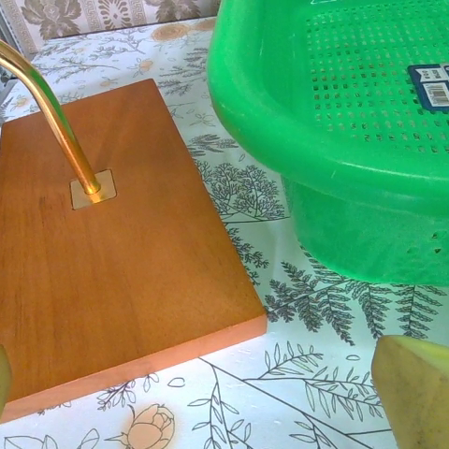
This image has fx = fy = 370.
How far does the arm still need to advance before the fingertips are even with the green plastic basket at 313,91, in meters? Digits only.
0.201
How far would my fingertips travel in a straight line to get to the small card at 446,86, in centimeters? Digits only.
25.2
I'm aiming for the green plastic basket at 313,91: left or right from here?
right
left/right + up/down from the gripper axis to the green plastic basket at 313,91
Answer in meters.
right: 0.090; up: 0.045
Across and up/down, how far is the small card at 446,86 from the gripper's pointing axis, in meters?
right: 0.168; up: 0.051
